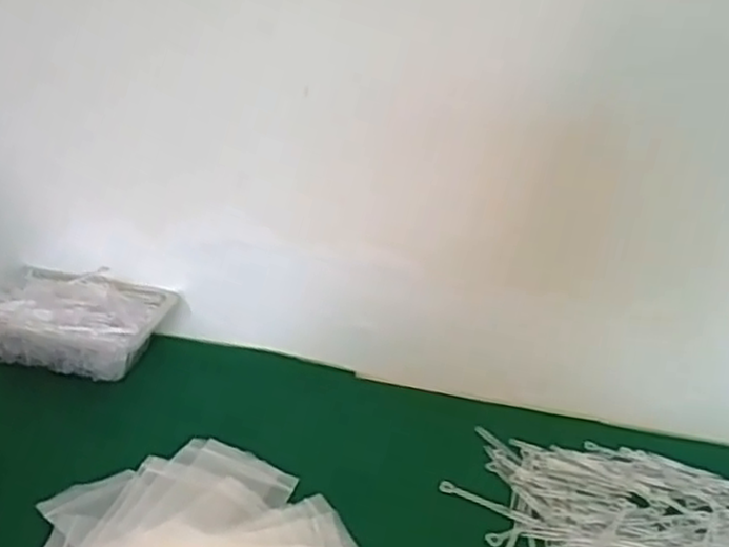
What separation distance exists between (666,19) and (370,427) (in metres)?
0.546

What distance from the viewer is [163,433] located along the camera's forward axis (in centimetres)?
65.9

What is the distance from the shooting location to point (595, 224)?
0.918 meters

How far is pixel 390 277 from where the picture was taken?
97.2cm

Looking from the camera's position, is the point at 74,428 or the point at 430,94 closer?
the point at 74,428

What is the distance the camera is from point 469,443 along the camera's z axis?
699 millimetres

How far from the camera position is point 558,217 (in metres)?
0.932

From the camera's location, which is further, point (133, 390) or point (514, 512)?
point (133, 390)

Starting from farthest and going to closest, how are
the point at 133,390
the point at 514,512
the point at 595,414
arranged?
the point at 595,414, the point at 133,390, the point at 514,512

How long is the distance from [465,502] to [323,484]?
0.372ft

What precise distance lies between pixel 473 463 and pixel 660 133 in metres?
0.440

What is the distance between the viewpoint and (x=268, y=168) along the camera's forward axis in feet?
3.148

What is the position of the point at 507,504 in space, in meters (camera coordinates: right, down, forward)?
(0.114, 0.184, 0.636)

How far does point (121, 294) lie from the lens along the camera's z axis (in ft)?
2.506

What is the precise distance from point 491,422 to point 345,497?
0.189 meters

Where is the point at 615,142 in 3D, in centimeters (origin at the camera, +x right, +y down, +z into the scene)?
(28.0, -14.6, 89.9)

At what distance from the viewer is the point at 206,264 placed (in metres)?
0.957

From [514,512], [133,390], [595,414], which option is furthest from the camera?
[595,414]

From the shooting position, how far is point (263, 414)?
68.6 centimetres

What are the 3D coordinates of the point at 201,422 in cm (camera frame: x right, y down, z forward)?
(-14.0, 12.7, 67.3)

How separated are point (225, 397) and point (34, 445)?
6.37 inches

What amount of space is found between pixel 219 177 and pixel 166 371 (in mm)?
311
